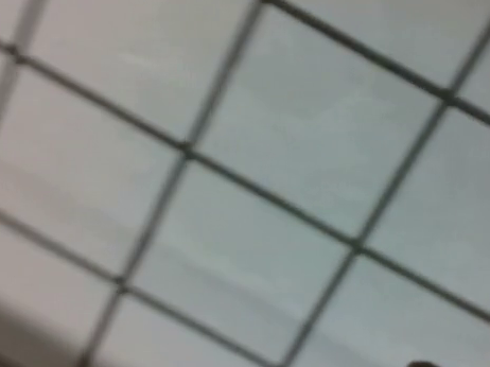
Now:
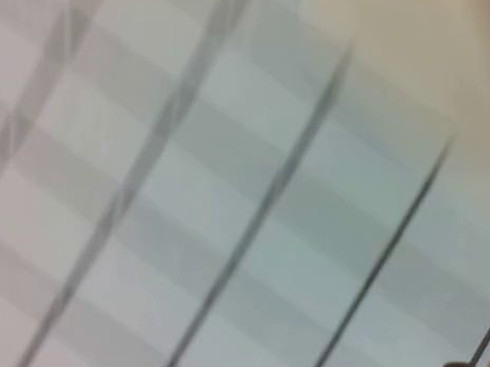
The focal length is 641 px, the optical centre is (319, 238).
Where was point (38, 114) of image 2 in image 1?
out of view
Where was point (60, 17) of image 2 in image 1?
out of view
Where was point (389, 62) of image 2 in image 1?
out of view
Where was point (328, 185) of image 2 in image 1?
out of view
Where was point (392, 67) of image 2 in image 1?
out of view
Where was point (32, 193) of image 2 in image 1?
out of view
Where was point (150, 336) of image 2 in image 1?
[160, 94]
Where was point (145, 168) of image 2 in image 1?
out of view
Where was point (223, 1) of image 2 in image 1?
out of view
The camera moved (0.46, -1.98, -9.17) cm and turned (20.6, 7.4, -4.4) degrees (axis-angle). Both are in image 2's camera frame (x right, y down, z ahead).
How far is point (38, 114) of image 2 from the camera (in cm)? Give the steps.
Match in image 1: out of view, so can't triangulate
Estimated depth ≈ 26.5 cm
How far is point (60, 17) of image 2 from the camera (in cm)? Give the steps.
Match in image 1: out of view, so can't triangulate
Estimated depth ≈ 26.4 cm
